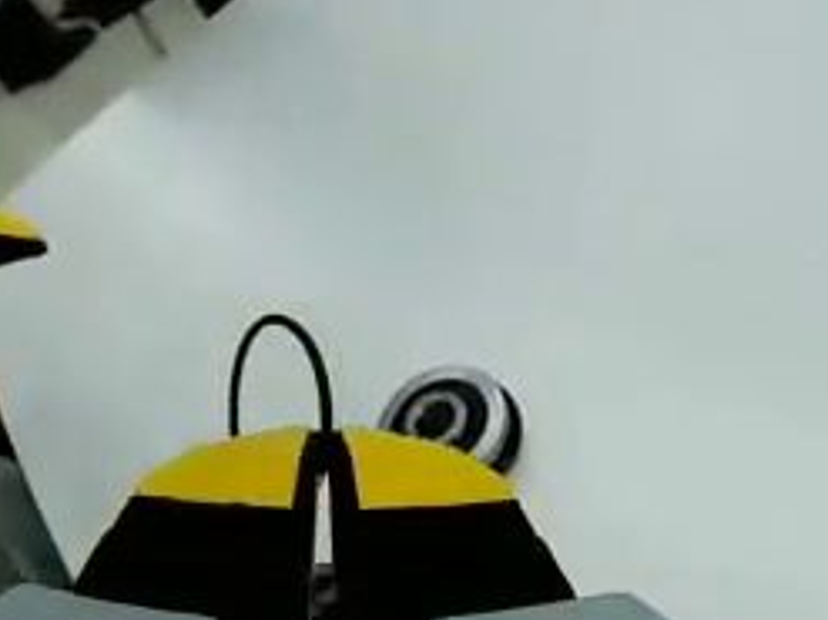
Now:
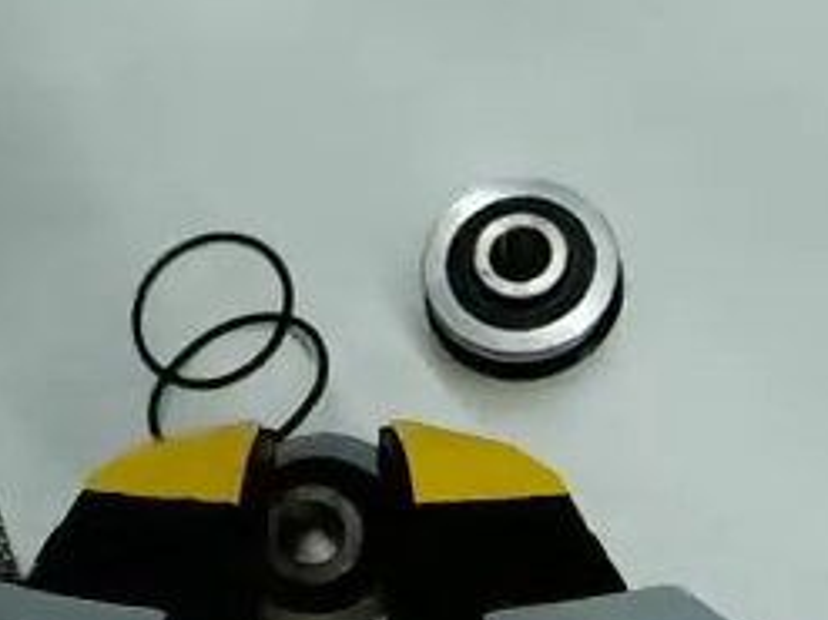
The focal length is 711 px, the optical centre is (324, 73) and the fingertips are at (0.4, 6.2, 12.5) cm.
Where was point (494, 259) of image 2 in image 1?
[419, 427]
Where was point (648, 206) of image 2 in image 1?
[545, 353]
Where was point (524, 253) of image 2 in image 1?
[439, 418]
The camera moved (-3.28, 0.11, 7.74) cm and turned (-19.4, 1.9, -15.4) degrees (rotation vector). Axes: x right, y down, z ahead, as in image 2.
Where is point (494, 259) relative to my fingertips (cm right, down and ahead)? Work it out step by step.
Same point in image 1: (419, 427)
Lens distortion: noticeable, but triangulation still works here
Corrected for the turn = (419, 427) rotated by (19.4, -1.9, 15.4) degrees = (330, 171)
Parallax in x = 330 − 494 = -164 px
Pixels from centre = 330 − 324 = 6 px
Depth = (focal length × move right − pixels from centre × move ahead) / parallax = (711 × (-3.28) − 6 × 7.74) / (-164) = (-2332.08 − 46.44) / (-164) = -2378.52 / (-164) = 14.5 cm
Right of the camera ≈ 3.6 cm
Down from the camera ≈ 4.0 cm
Offset = (right, down, depth) − fingertips = (3.6, 4.0, 14.5) − (0.4, 6.2, 12.5) = (3.2, -2.2, 2.0) cm
Between the fingers? no
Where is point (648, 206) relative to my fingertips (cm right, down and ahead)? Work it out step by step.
Same point in image 1: (545, 353)
Lens distortion: too large to triangulate
Estimated depth ≈ 16.0 cm
Right of the camera ≈ 8.0 cm
Down from the camera ≈ 3.3 cm
Offset = (right, down, depth) − fingertips = (8.0, 3.3, 16.0) − (0.4, 6.2, 12.5) = (7.6, -2.9, 3.5) cm
Between the fingers? no
